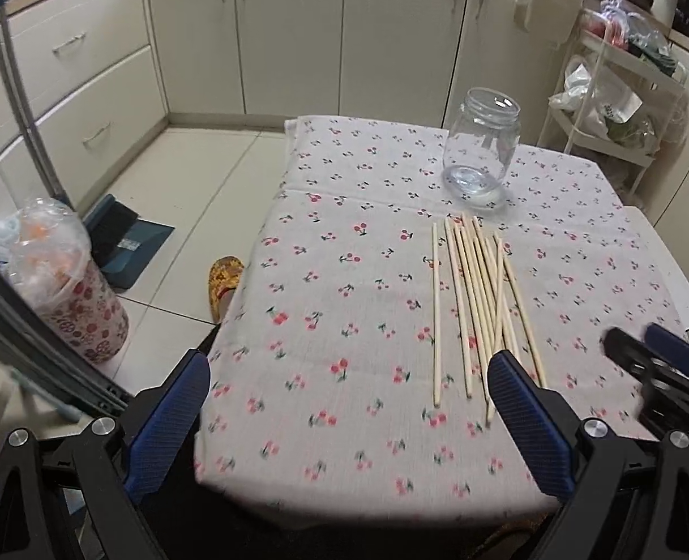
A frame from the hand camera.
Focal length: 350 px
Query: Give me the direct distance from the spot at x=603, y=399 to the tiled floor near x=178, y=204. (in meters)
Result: My estimate is 1.149 m.
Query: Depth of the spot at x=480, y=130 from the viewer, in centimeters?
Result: That's 33.5 cm.
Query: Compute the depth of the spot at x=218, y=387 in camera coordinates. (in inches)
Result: About 9.7 in from the camera.
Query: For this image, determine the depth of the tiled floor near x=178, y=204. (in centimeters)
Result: The tiled floor near x=178, y=204 sits about 101.6 cm away.
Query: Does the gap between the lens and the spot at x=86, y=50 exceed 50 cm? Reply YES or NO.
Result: YES.
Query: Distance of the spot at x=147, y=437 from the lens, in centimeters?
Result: Looks like 7.1 cm.
